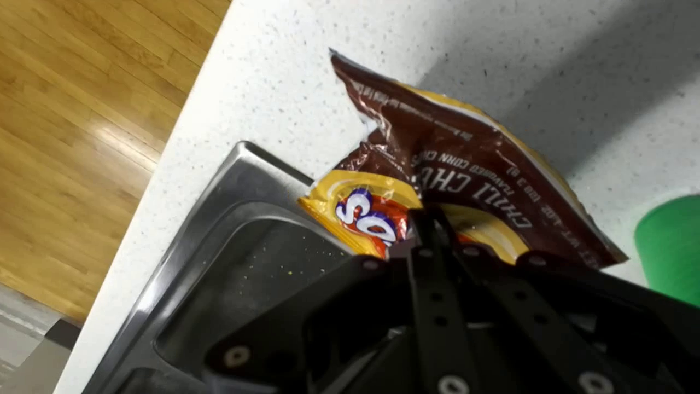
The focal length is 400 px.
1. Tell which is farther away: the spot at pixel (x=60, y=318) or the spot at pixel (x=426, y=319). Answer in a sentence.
Comparing the spot at pixel (x=60, y=318) with the spot at pixel (x=426, y=319), the object at greater depth is the spot at pixel (x=60, y=318).
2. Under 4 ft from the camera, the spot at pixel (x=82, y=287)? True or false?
false
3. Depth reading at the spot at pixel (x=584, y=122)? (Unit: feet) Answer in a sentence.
The z-distance from the camera to the spot at pixel (x=584, y=122) is 0.8 ft.
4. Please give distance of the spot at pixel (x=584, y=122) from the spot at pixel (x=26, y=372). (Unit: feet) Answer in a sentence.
From the spot at pixel (x=584, y=122) to the spot at pixel (x=26, y=372) it is 10.7 ft.
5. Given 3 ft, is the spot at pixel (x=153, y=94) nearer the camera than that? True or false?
false
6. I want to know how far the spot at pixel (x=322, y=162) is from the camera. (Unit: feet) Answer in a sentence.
The spot at pixel (x=322, y=162) has a depth from the camera of 0.9 ft.
